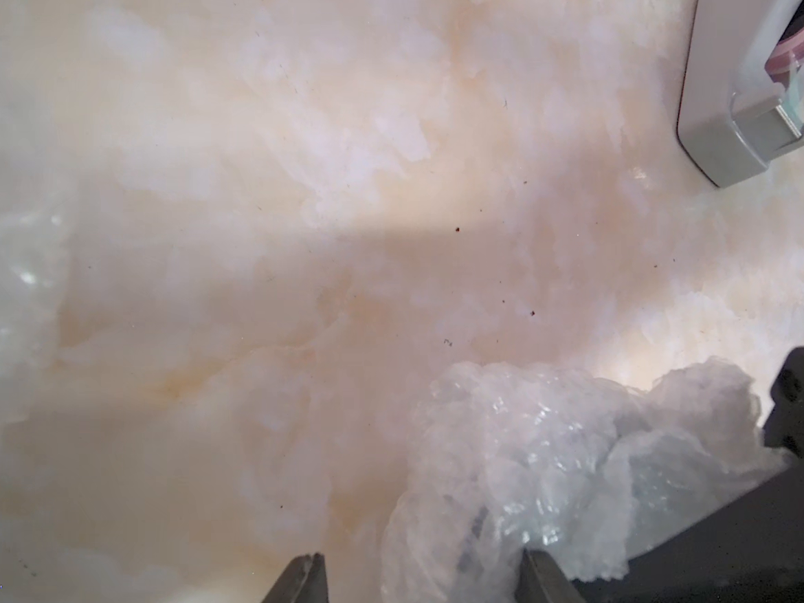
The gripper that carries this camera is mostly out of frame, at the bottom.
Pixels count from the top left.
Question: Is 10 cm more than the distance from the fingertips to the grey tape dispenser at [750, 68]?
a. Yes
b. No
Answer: b

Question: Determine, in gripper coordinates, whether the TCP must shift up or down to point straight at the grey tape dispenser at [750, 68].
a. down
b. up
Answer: b

